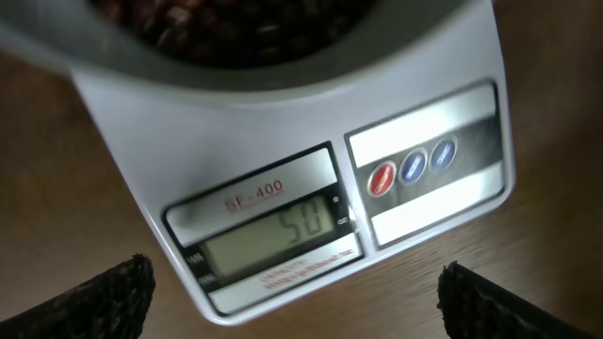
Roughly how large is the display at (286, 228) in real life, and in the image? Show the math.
True span ≈ 5.0 cm
Edge pixels: (211, 261), (328, 211)
Apparent span = √((328 - 211)² + (261 - 211)²) = 127 px
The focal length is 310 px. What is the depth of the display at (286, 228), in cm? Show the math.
Depth = focal length × true span / apparent span = 310 × 5.0 / 127 = 12.2 cm
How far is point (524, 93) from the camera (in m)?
0.154
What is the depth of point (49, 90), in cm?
11.7
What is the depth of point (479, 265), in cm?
16.6
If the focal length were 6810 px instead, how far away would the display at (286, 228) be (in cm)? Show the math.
Depth = focal length × true span / apparent span = 6810 × 5.0 / 127 = 268.1 cm
